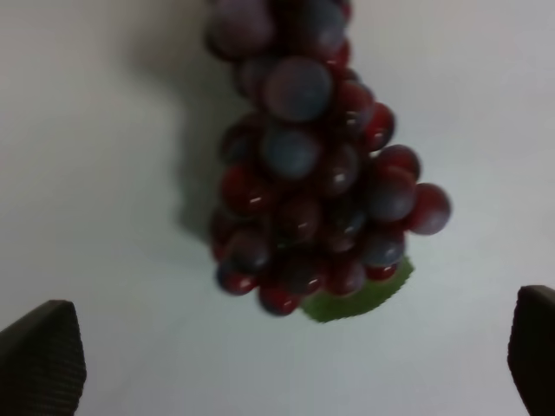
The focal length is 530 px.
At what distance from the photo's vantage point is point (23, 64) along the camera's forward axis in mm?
200

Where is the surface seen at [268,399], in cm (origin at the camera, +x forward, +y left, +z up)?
(27.4, 0.6, -9.8)

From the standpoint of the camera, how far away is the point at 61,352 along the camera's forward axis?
109mm

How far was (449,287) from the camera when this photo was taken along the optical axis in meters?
0.272

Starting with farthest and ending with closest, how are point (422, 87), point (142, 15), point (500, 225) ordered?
1. point (500, 225)
2. point (422, 87)
3. point (142, 15)

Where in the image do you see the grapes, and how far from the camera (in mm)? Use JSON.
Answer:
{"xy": [312, 173], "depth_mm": 174}

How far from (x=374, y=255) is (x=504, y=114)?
10.4 centimetres

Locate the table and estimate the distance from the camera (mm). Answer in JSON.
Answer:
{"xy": [105, 130], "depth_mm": 214}

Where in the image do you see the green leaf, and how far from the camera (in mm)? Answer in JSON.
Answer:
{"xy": [360, 299], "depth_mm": 240}

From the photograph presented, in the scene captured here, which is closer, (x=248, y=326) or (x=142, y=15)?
(x=142, y=15)

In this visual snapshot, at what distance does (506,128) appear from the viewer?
247mm

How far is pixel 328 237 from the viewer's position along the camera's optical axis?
19.0cm

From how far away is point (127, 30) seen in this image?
203 mm

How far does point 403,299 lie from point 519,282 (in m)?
0.063

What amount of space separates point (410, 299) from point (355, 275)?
82mm

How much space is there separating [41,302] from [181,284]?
6.0 cm

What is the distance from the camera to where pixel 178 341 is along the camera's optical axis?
252 mm

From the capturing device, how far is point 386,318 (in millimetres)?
271

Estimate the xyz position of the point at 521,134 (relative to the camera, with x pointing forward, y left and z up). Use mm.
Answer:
(249, -113, 35)
